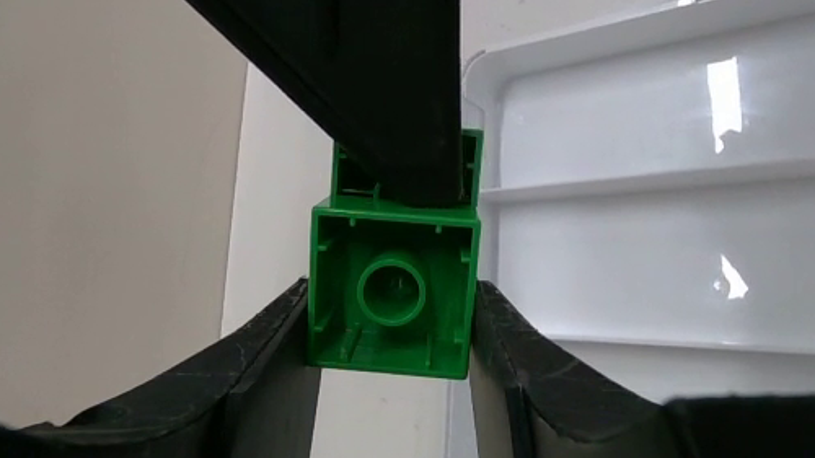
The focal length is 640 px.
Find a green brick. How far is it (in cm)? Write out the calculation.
Pixel: (392, 264)
Edges: (312, 249), (476, 255)
Apparent size = sqrt((476 - 312)^2 + (255 - 249)^2) = 164 px
Physical size: about 3.1 cm
Depth = focal length * physical size / apparent size = 640 * 3.1 / 164 = 12.1 cm
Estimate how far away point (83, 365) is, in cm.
46.8
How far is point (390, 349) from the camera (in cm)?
12.6
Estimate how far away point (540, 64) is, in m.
0.376
